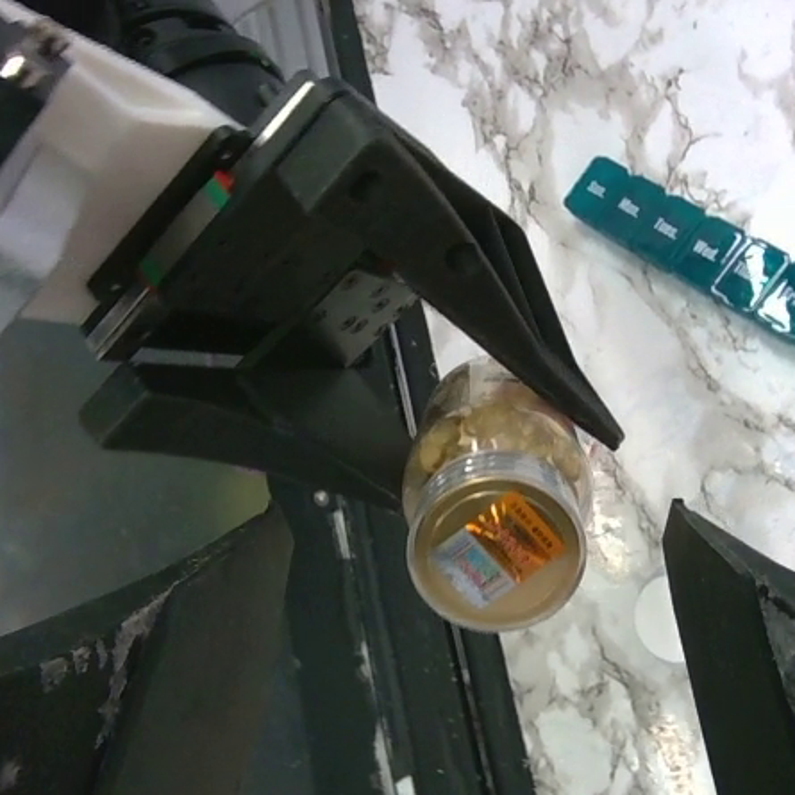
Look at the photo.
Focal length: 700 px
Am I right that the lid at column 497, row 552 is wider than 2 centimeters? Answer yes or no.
yes

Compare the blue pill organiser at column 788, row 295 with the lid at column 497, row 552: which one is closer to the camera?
lid

